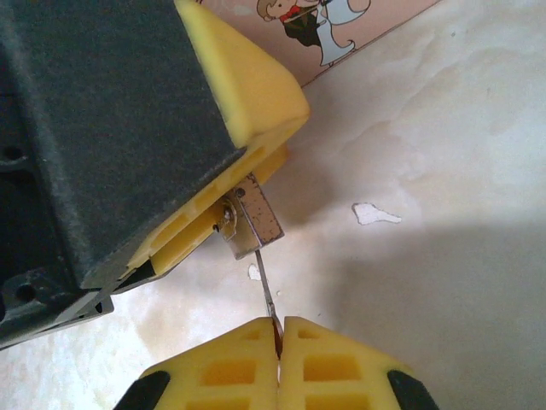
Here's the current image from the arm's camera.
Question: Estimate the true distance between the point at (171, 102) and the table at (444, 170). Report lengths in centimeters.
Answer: I'd say 7.4 centimeters.

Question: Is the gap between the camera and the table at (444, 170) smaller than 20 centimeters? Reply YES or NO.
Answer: YES

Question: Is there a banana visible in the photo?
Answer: No, there is not.

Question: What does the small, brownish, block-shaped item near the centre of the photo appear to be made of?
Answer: Metal

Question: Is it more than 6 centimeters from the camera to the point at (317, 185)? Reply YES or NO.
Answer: YES

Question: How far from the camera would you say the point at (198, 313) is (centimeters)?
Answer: 15.2 centimeters or so.

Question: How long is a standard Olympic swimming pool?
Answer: 50 metres

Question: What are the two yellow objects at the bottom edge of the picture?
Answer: The gripper's fingers

